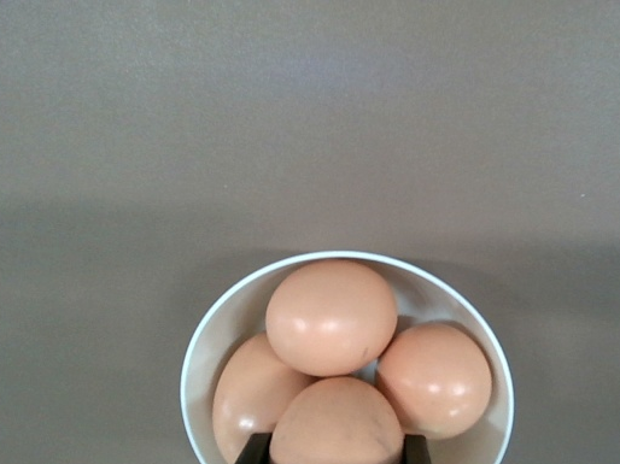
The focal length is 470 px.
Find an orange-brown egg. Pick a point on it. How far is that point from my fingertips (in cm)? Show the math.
Where the fingertips would meet: at (340, 460), depth ≈ 16.4 cm
Orange-brown egg: at (433, 373), depth ≈ 15.9 cm
Ahead = object depth - fingertip depth = 15.9 - 16.4 = -0.5 cm
Right of the fingertips ≈ 3.2 cm
Down from the fingertips ≈ -3.2 cm
Total distance = √(ahead² + right² + down²) = √((-0.5)² + 3.2² + (-3.2)²) = 4.6 cm
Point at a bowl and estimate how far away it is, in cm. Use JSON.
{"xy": [468, 458], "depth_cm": 17.7}
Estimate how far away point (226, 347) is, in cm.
17.7
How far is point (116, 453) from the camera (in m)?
0.23
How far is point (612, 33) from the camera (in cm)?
17.0
